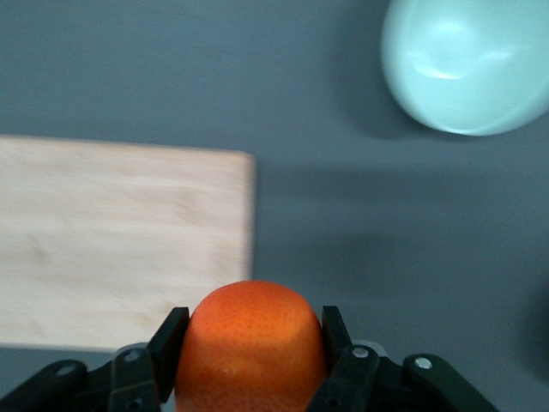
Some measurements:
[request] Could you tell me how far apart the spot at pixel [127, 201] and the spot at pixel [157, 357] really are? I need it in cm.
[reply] I get 23.4 centimeters.
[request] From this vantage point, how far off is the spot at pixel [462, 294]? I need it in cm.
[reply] That's 38.2 centimeters.
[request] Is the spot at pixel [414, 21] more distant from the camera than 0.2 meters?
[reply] Yes
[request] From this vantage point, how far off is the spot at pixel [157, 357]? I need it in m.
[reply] Roughly 0.119 meters.
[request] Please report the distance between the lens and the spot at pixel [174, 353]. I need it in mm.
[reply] It's roughly 136 millimeters from the lens.
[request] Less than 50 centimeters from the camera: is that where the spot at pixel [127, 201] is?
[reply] Yes
